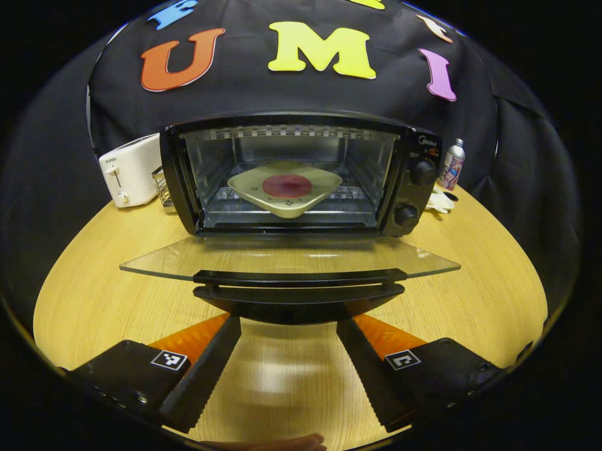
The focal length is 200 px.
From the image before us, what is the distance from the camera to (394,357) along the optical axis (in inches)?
2.55

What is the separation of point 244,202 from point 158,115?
516mm

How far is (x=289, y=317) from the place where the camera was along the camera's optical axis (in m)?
0.106

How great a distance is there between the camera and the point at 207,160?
25.1cm

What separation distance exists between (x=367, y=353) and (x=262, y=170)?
13.01 inches

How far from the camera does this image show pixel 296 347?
161 millimetres

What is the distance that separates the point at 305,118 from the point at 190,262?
0.239 metres

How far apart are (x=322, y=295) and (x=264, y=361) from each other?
0.118 m

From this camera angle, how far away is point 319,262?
24.9 cm

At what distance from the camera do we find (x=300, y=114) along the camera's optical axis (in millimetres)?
158

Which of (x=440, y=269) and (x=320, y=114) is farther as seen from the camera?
(x=440, y=269)

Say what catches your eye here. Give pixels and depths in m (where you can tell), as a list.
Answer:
- pale square plate [318,188]: 0.280 m
- electric oven [300,145]
- white toaster [131,170]: 0.278 m
- wooden table [98,294]
- small can [452,164]: 0.396 m
- black handle [297,295]: 0.103 m

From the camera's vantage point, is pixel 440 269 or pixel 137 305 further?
pixel 440 269

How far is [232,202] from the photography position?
10.88 inches

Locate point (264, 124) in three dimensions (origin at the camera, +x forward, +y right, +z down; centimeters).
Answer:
(16.3, -3.3, -10.7)

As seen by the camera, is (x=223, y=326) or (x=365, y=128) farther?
(x=365, y=128)

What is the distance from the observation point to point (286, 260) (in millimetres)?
250

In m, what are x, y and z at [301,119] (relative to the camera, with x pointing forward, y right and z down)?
(0.161, 0.002, -0.111)
